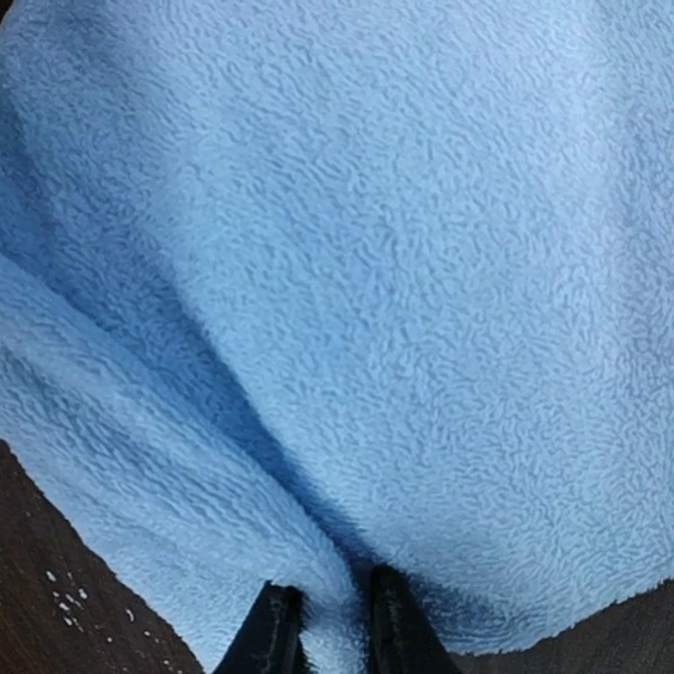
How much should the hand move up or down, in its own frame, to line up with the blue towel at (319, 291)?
You'd move 62 mm up.
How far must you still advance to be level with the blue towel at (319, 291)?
I'd say 13 mm.
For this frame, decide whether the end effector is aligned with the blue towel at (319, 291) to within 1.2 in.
no
